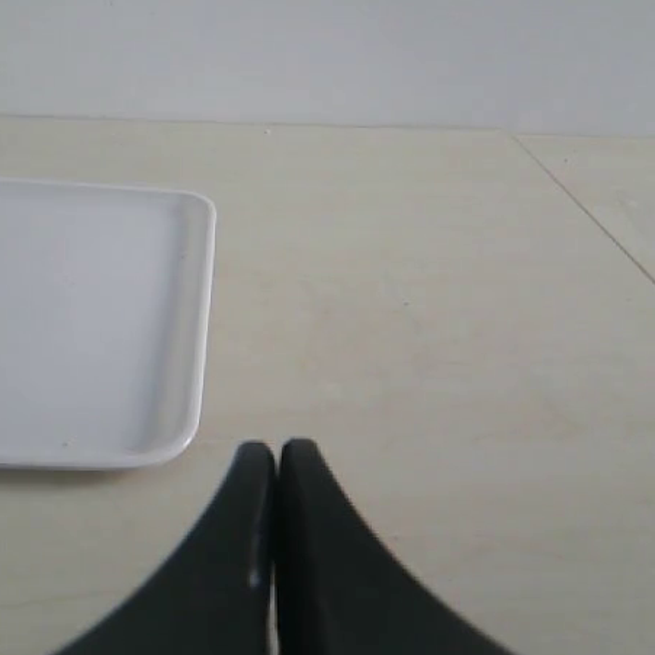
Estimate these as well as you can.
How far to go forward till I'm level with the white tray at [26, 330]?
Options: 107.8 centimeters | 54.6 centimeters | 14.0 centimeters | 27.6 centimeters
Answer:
27.6 centimeters
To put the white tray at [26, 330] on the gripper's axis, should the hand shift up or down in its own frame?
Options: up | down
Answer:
down
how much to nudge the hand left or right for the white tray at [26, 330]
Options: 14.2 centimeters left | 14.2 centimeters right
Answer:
14.2 centimeters left
